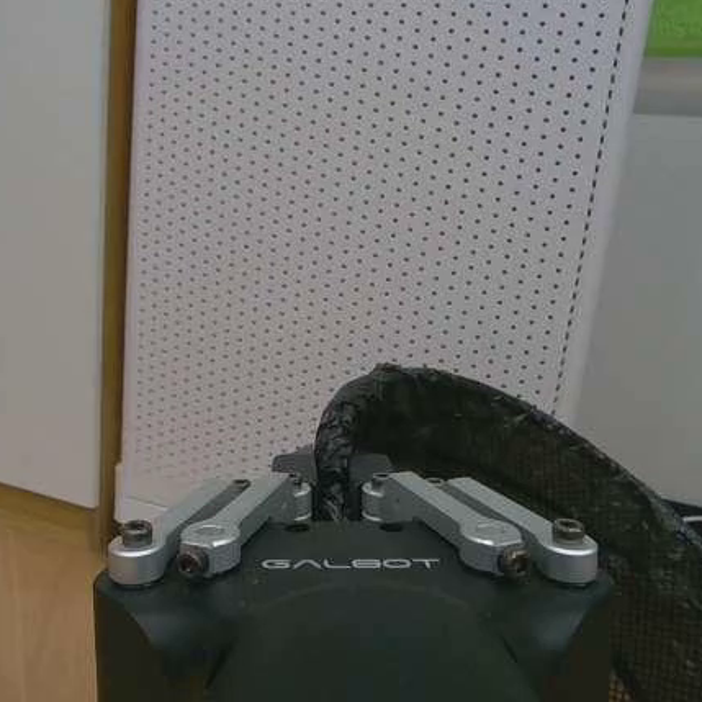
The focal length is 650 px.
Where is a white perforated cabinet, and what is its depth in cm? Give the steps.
Pixel: (377, 195)
Edges: (131, 204), (605, 215)
Apparent size = √((605 − 131)² + (215 − 204)²) = 474 px
True size ≈ 53.7 cm
Distance = focal length × true size / apparent size = 650 × 53.7 / 474 = 73.6 cm
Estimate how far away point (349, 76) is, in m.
0.685
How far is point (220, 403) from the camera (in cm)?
80.9
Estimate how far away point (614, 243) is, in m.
1.061
